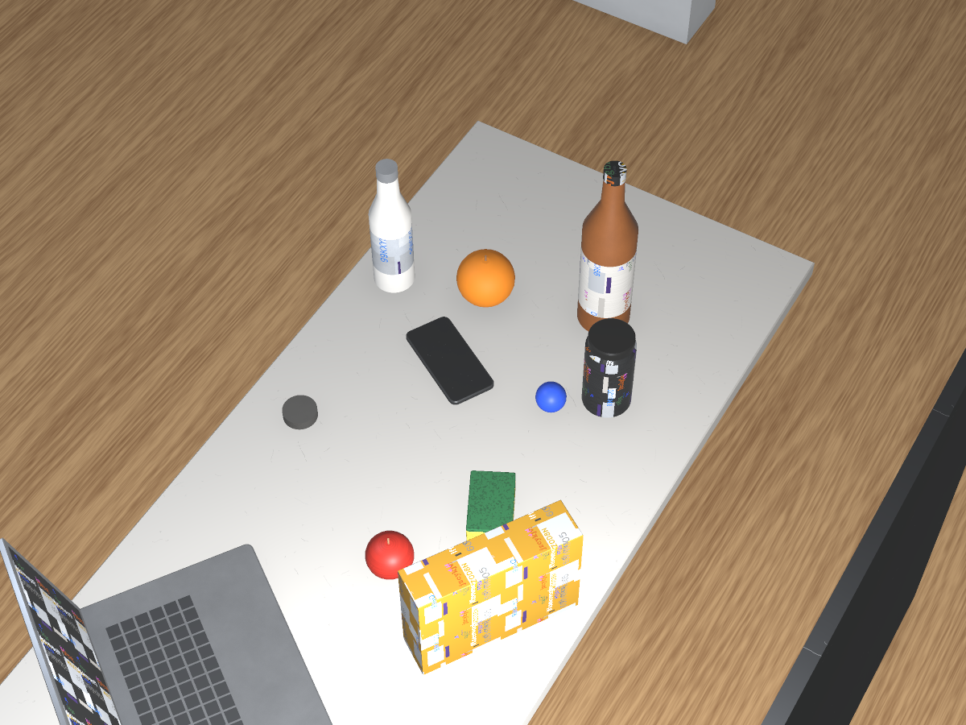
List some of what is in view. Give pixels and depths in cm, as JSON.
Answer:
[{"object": "cap", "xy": [299, 412], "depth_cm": 233.5}, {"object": "jar", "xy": [608, 367], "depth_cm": 224.7}]

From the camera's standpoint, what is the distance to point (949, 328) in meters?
3.364

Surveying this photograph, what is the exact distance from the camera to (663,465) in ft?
7.534

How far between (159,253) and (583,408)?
142.2cm

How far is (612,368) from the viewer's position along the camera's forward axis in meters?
2.248

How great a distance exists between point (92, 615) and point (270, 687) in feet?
0.827

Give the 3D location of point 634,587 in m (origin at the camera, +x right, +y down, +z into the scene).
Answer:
(0.268, 0.397, 3.014)

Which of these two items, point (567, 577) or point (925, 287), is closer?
point (567, 577)

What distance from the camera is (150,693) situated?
208.2 centimetres

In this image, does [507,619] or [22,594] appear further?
[507,619]

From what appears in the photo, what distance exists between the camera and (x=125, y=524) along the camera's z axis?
3099 millimetres

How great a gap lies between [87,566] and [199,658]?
999 millimetres

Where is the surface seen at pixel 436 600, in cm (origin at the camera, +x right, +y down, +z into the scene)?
(-5.4, 27.6, 198.2)

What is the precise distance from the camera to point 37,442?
3.210 metres

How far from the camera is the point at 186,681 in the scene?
209.2cm

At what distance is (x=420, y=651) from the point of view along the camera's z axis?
81.21 inches

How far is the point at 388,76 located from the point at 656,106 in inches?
23.59

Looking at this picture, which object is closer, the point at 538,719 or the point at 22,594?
the point at 22,594
